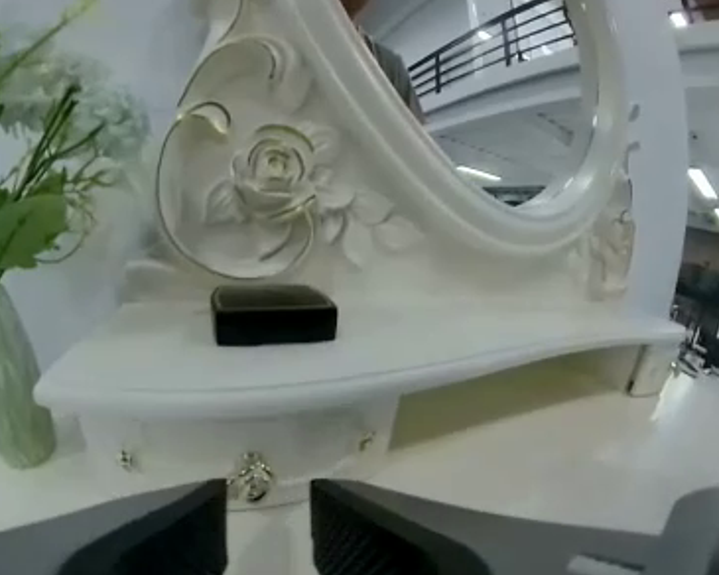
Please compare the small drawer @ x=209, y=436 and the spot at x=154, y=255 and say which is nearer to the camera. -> Should be the small drawer @ x=209, y=436.
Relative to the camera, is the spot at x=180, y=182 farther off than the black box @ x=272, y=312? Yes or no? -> yes
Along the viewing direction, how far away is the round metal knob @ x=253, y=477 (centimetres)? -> About 12.2 centimetres from the camera.
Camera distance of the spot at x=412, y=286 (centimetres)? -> About 28.5 centimetres.
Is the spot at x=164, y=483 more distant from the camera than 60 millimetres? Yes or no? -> yes
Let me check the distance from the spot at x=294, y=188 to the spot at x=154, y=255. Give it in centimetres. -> ~11.3 centimetres
